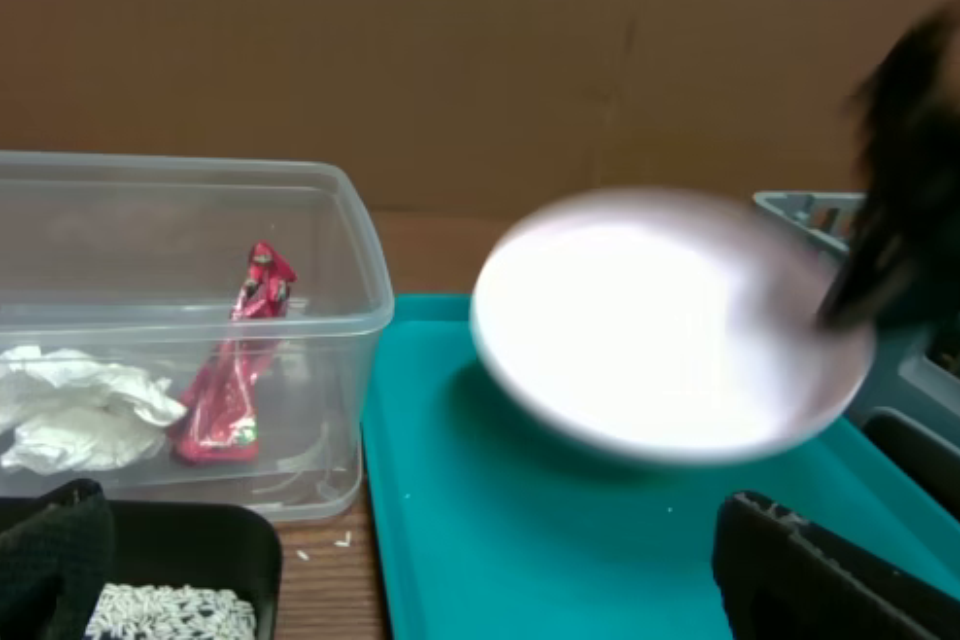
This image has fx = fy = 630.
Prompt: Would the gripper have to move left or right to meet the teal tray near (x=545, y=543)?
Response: right

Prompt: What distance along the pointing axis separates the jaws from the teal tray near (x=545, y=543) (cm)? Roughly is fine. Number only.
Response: 15

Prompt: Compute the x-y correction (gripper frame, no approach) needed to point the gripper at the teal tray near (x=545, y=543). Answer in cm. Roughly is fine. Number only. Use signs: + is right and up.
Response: 6, -17

